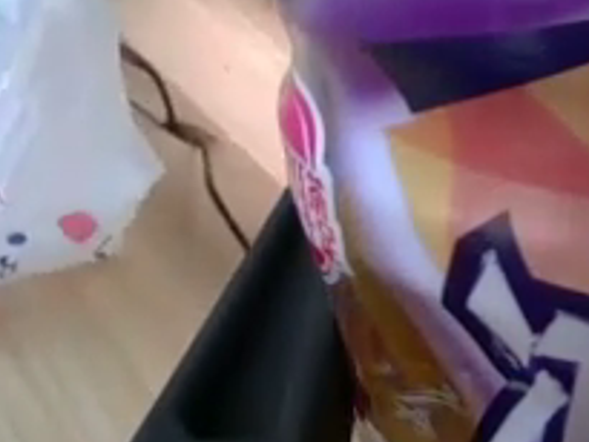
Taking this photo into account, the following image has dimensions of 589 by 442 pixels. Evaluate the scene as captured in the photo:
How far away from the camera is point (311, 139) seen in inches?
2.97

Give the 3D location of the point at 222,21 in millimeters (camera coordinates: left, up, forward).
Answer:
(55, 160, 774)

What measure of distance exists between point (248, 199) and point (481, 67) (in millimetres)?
566

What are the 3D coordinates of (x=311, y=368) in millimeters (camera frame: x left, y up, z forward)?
(-2, -14, 89)

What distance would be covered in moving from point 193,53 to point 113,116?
15.76 inches

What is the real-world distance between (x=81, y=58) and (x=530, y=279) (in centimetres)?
34.4

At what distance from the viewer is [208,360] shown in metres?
0.09

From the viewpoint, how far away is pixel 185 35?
2.671 ft

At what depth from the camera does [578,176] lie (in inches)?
2.48

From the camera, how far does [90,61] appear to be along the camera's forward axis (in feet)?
1.30

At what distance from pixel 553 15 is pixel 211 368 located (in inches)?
1.90

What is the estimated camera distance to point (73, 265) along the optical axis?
16.89 inches

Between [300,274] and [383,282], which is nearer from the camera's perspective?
[383,282]

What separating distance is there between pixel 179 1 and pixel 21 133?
0.47 m

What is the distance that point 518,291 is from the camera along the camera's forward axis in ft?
0.23

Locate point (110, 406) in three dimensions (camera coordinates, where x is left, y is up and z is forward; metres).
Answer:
(0.065, -0.068, 0.367)

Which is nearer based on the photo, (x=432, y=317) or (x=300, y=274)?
(x=432, y=317)

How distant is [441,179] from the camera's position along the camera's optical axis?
0.220 feet

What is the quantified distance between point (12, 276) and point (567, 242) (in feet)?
1.19

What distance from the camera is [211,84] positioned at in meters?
0.78
